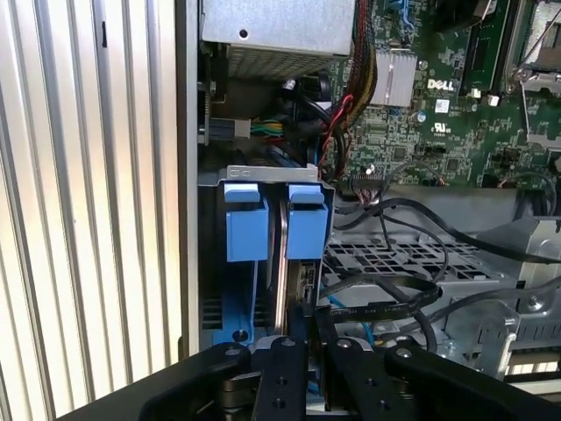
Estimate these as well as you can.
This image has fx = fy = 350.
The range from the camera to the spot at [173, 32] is 28 cm.
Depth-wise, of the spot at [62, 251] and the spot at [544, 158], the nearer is the spot at [62, 251].
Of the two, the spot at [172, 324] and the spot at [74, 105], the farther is the spot at [172, 324].
